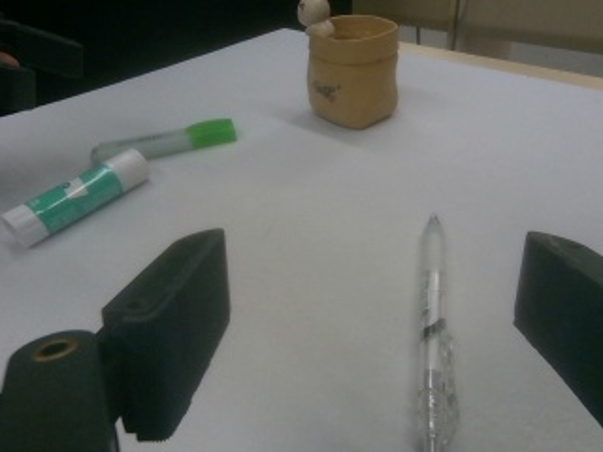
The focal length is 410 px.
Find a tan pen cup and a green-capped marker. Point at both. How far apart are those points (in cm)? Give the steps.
Tan pen cup: at (353, 72), depth ≈ 33.7 cm
Green-capped marker: at (162, 140), depth ≈ 35.1 cm
Gap across the image ≈ 17.1 cm
Depth gap = 35.1 - 33.7 = 1.4 cm
Total distance = √(gap across the image² + depth gap²) = √(17.1² + 1.4²) = 17.2 cm
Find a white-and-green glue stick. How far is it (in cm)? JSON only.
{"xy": [76, 196], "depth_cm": 27.8}
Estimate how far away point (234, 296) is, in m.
0.225
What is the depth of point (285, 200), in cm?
29.2
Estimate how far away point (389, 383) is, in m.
0.180
